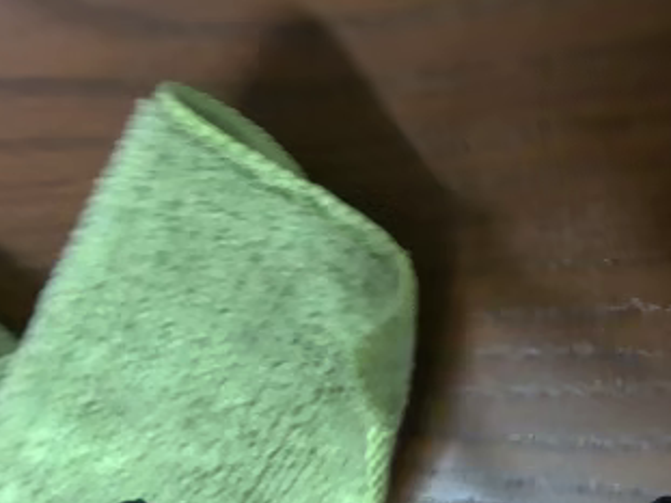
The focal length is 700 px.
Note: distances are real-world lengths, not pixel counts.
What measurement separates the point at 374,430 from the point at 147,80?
0.10 meters

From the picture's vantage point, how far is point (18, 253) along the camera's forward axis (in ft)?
0.65

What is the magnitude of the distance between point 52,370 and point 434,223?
82 mm

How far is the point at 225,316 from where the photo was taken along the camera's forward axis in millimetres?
133

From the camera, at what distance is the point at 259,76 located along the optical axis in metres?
0.15

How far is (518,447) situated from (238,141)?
7.6 cm

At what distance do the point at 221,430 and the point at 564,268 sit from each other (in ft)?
0.23

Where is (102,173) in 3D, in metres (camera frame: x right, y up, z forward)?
(-0.057, 0.019, 0.179)

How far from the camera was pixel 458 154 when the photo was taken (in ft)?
0.43

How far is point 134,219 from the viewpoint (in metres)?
0.13

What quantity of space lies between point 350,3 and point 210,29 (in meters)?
0.04

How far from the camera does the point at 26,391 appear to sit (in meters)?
0.15

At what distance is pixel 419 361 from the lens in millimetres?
137

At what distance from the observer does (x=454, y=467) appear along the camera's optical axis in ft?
0.44

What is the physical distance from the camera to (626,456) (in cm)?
11.7

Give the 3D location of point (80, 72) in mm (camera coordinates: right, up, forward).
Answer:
(-63, 44, 182)

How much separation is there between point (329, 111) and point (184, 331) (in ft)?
0.17

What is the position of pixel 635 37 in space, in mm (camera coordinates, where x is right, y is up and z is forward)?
(50, 36, 116)
